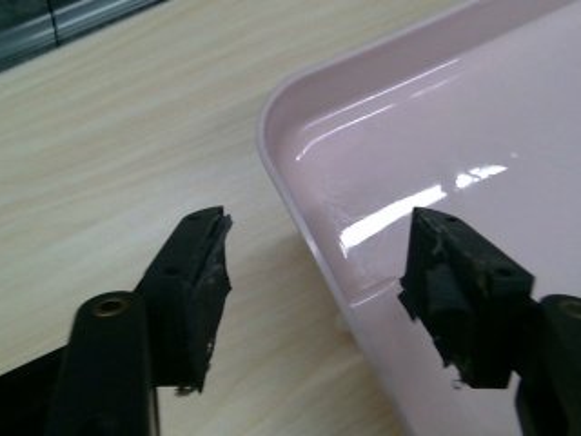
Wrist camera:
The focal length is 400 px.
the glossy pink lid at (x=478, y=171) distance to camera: 21.0 centimeters
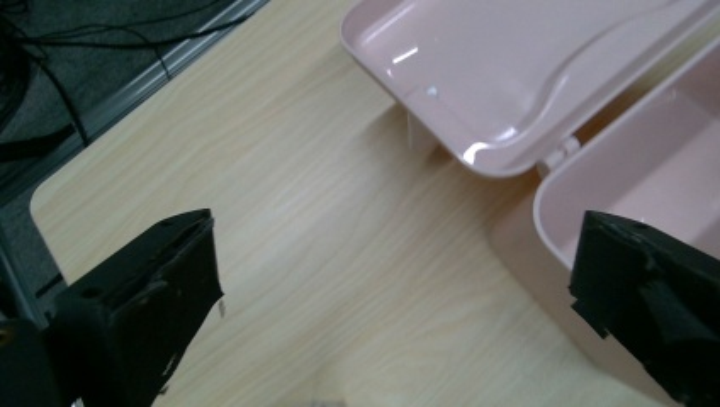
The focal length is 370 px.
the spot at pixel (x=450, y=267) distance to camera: 30.3 centimeters
